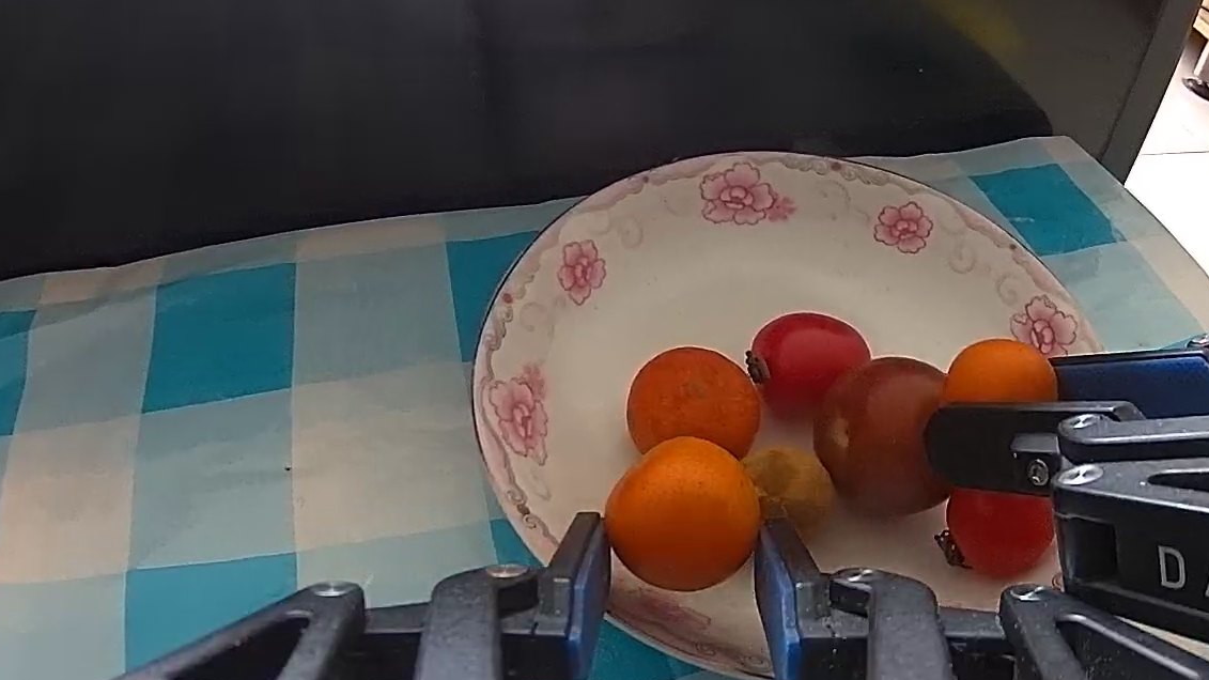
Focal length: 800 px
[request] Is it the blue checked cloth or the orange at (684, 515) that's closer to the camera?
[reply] The orange.
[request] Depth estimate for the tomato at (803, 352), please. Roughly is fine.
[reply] Approx. 215 millimetres.
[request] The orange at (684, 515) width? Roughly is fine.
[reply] Approx. 28 millimetres.
